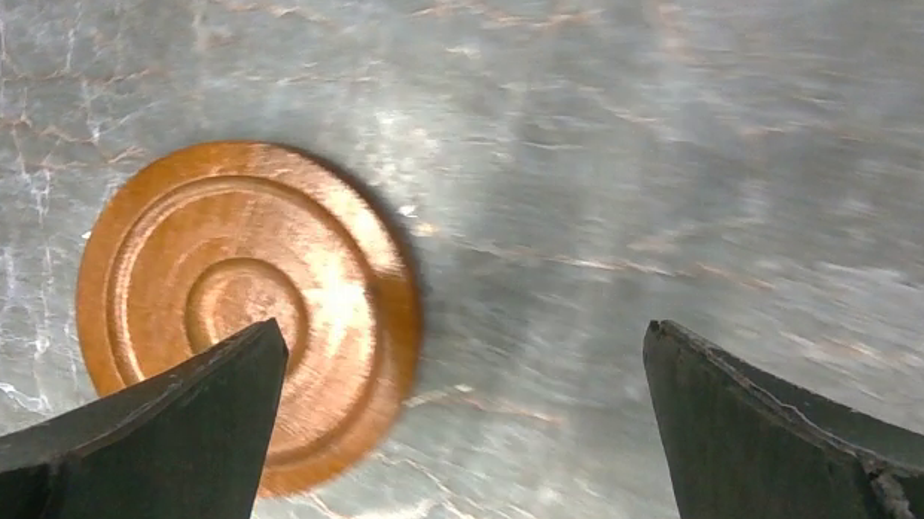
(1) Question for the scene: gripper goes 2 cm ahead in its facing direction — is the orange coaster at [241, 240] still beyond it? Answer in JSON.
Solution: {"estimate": true}
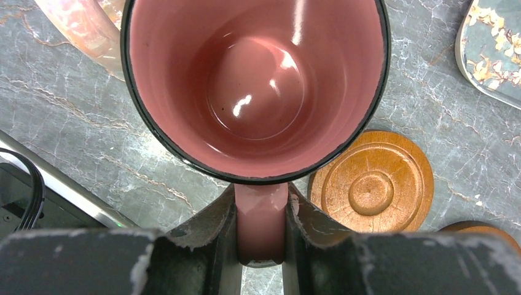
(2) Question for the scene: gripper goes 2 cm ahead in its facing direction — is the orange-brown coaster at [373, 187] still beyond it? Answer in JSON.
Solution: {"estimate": true}
